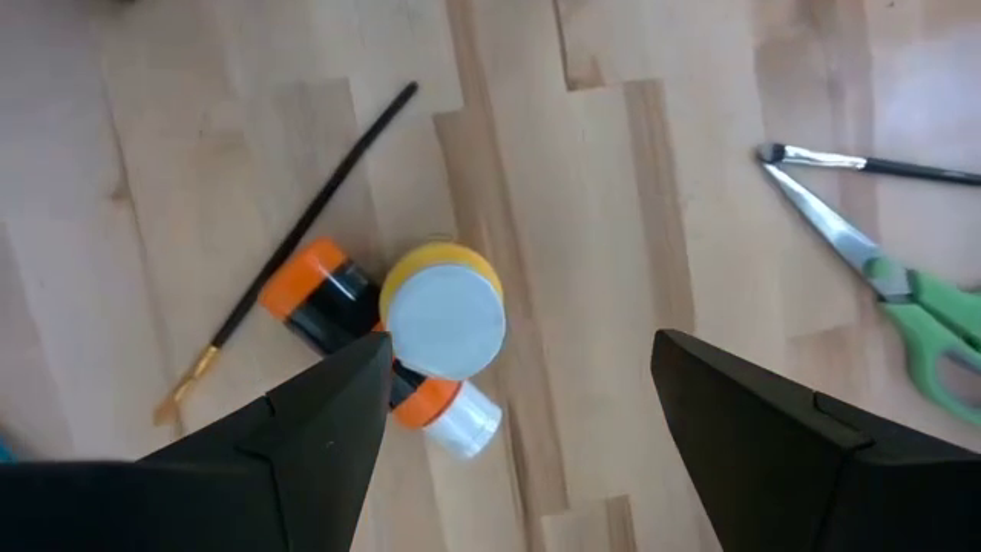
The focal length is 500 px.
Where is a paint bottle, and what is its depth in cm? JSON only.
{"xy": [322, 293], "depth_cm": 17.5}
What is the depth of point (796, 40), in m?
0.22
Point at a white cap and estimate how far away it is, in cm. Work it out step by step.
Position in the image: (465, 427)
Edge pixels: (446, 447), (488, 398)
Size in pixels = √((488 − 446)² + (447 − 398)²) = 65 px
True size ≈ 2.4 cm
Distance = focal length × true size ÷ size in pixels = 500 × 2.4 ÷ 65 = 18.5 cm
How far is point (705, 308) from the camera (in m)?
0.23
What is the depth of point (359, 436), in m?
0.09
